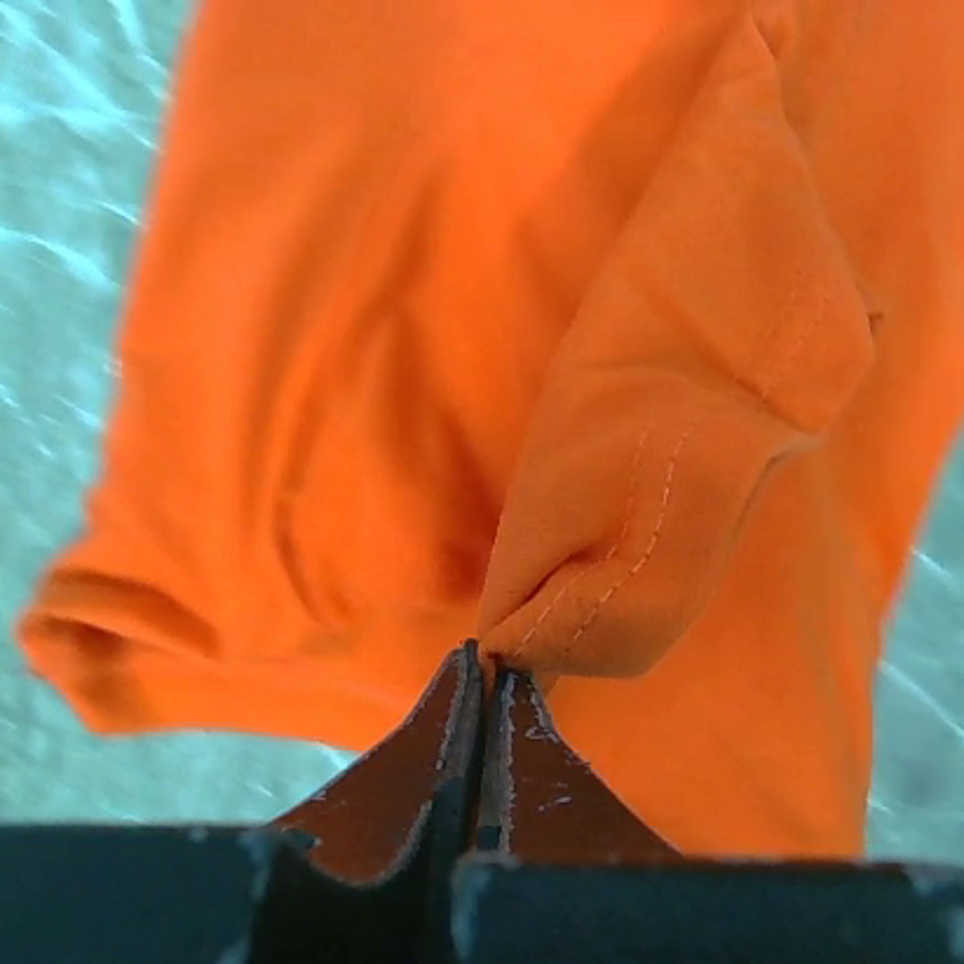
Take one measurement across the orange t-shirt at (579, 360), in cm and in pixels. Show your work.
Real size ≈ 22.4 cm
Edge pixels: (140, 237), (942, 462)
Size in the image = √((942 − 140)² + (462 − 237)²) = 833 px
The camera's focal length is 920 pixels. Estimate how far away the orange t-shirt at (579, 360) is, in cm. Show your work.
Depth = focal length × real size / size in the image = 920 × 22.4 / 833 = 24.7 cm
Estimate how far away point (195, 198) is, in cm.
24.0
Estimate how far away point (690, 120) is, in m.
0.21
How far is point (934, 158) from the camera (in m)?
0.22
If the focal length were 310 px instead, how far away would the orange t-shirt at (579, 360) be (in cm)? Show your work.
Depth = focal length × real size / size in the image = 310 × 22.4 / 833 = 8.3 cm
